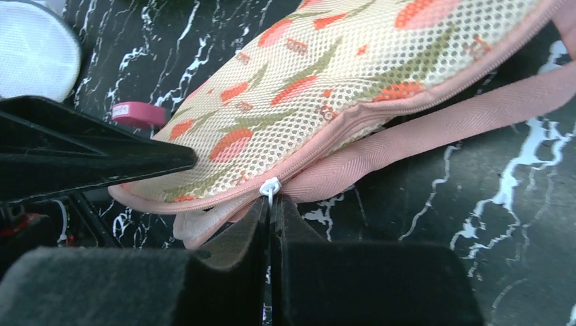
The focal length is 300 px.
Question: Looking at this frame, should the TCP go left to align with the bag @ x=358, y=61? Return a boolean.
Answer: false

Question: Looking at this frame, should the TCP go left to align with the thin pink strap @ x=532, y=96? Return a boolean.
Answer: false

Question: How far is it, along the gripper's heading, from the fingertips to the bag in metres? Just the number.
Answer: 0.048

